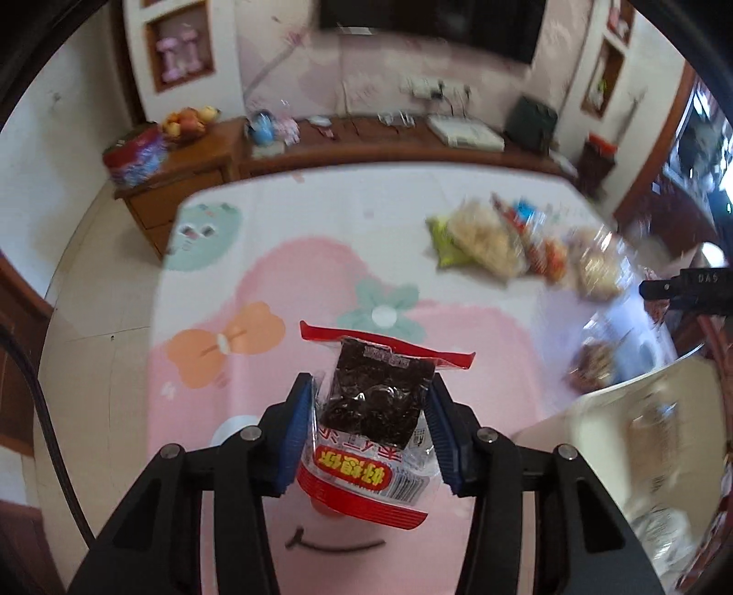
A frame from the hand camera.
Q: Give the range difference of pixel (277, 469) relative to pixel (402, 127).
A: Roughly -1.022 m
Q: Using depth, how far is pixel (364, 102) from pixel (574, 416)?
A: Roughly 1.444 m
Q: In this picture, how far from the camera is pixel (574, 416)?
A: Roughly 0.109 m
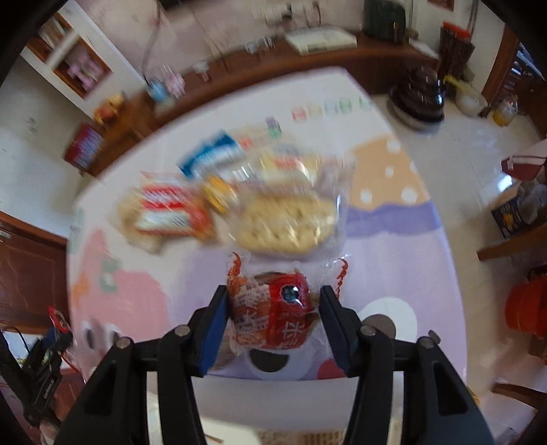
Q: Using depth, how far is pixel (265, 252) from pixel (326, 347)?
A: Roughly 0.106 m
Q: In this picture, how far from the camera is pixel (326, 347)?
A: Roughly 0.169 m
